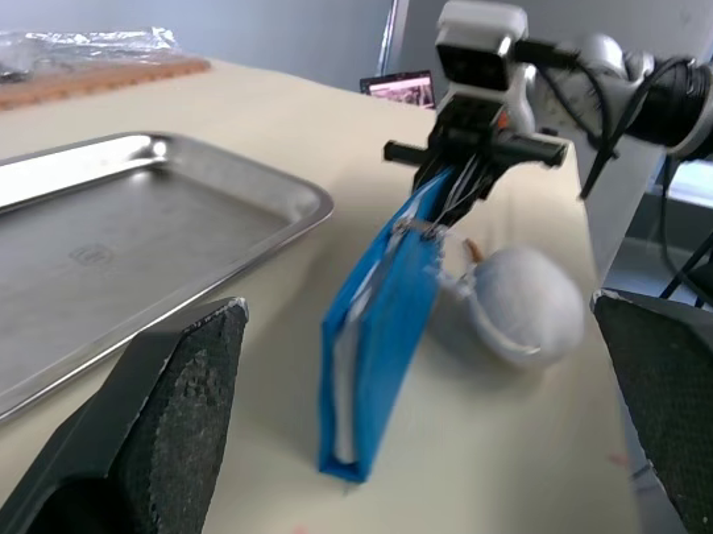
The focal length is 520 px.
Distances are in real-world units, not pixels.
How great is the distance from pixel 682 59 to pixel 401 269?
0.851ft

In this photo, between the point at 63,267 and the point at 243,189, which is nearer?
the point at 63,267

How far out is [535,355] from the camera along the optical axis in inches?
10.52

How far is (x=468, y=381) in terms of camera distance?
0.28 meters

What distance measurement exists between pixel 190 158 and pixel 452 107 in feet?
0.80

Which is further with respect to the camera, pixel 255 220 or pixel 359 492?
pixel 255 220

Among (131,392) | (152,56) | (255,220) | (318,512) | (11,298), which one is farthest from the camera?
(152,56)

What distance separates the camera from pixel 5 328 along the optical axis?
26.7 centimetres

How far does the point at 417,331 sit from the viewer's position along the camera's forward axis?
0.885 ft

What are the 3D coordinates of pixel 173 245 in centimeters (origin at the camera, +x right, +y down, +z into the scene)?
(-12.4, -1.4, 35.3)

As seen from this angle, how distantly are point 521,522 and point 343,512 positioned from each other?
0.240ft

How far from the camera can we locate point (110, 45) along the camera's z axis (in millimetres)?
722

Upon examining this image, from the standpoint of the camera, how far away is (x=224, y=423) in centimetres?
9.0

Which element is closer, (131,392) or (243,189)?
(131,392)

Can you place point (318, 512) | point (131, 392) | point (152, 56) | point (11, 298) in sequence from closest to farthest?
point (131, 392) → point (318, 512) → point (11, 298) → point (152, 56)

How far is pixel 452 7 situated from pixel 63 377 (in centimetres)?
26.6

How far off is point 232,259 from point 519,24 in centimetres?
22.6

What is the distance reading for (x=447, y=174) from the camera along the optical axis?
11.83 inches

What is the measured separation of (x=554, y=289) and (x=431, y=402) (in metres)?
0.09

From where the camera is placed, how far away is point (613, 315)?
0.09 meters

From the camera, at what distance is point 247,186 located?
430 mm

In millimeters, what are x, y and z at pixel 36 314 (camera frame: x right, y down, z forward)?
(-171, 25, 279)

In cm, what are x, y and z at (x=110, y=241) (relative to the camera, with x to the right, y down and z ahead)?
(-16.4, -1.7, 34.9)
